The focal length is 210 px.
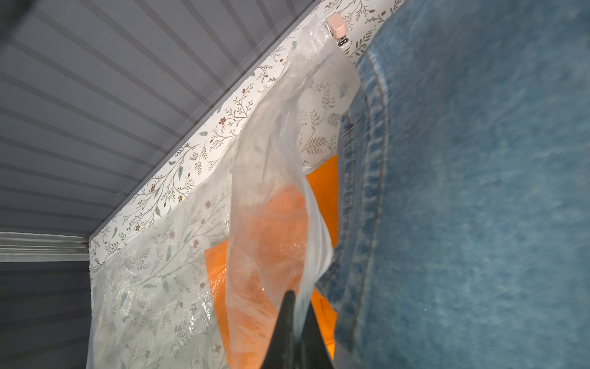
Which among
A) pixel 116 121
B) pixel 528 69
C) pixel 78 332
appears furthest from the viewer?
pixel 78 332

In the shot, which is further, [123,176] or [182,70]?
[123,176]

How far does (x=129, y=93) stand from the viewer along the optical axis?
0.415 m

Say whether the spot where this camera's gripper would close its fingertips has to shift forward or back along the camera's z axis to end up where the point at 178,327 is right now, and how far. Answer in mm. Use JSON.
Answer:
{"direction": "forward", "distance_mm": 275}

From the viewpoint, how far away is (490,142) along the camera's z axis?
0.077 m

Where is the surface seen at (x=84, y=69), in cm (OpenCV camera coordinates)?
(-36.4, -18.6, 35.7)

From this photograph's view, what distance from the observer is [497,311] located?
0.069 meters

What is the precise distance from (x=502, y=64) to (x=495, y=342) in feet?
0.310

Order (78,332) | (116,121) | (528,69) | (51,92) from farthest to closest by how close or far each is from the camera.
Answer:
(78,332) > (116,121) > (51,92) > (528,69)

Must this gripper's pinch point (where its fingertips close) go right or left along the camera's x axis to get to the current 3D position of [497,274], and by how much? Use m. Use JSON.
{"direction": "right", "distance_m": 0.069}

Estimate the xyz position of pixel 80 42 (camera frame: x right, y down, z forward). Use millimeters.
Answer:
(-347, -214, 334)

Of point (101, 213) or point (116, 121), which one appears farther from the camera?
point (101, 213)

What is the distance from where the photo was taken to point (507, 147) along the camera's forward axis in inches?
2.87

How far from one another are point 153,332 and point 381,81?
1.718 ft

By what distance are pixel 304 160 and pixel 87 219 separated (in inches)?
24.97

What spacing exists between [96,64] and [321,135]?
1.346 feet

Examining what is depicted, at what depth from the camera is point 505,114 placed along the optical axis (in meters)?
0.075

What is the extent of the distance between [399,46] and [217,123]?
1.423 ft

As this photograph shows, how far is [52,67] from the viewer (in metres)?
0.336

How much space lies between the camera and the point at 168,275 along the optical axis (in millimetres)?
412

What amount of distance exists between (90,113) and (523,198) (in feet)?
1.965

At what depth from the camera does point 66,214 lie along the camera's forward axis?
0.524m

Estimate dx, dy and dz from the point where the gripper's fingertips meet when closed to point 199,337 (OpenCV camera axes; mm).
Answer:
(-159, 191, 251)

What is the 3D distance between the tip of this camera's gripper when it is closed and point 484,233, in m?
0.078

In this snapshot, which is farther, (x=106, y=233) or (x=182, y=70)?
(x=106, y=233)

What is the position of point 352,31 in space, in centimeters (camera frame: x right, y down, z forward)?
(10.6, -26.4, 38.2)

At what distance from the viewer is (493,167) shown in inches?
2.94
